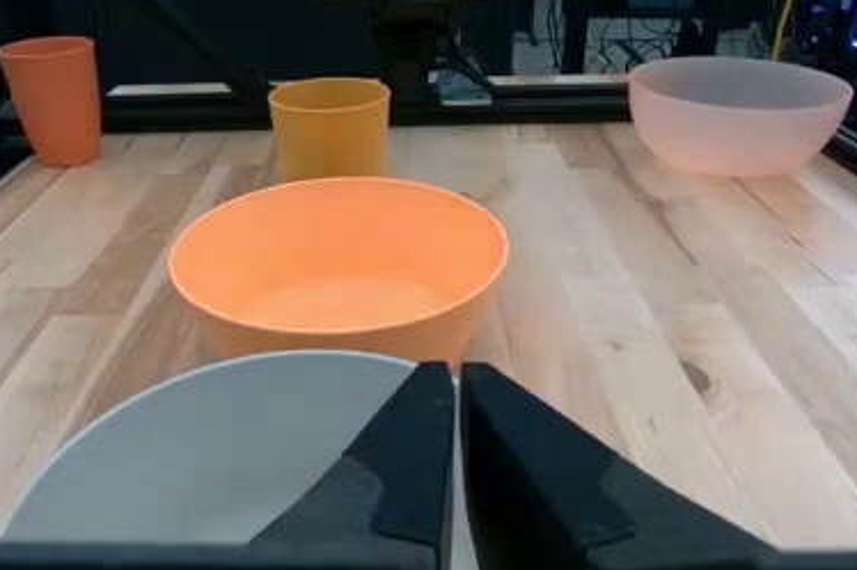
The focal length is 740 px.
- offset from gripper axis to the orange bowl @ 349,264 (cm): 3 left and 10 down
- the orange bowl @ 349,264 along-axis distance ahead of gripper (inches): 13
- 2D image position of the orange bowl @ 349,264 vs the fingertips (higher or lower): higher
